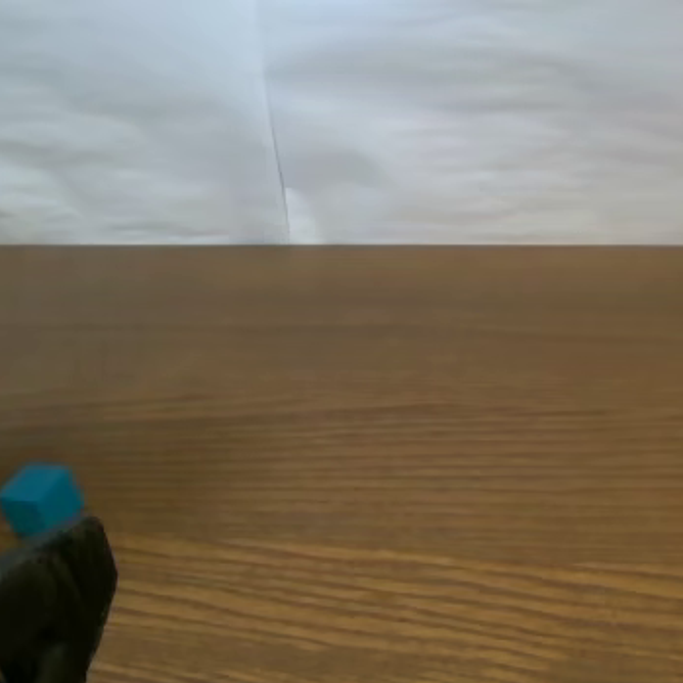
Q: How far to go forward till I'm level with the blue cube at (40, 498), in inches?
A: about 7.1 in
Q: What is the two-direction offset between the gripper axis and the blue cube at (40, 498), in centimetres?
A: left by 19.9 cm / down by 14.7 cm
